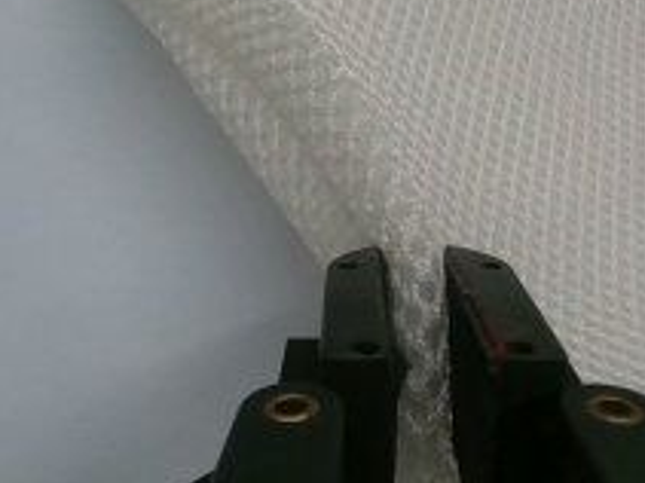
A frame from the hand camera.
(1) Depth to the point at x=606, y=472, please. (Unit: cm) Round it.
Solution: 6 cm
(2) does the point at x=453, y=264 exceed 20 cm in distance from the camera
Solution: no
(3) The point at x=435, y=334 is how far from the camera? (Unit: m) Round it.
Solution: 0.10 m
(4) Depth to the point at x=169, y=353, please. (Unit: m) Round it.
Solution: 0.14 m
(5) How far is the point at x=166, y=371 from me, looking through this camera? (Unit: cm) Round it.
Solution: 13 cm
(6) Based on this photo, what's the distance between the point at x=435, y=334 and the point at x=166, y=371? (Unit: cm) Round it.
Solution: 6 cm
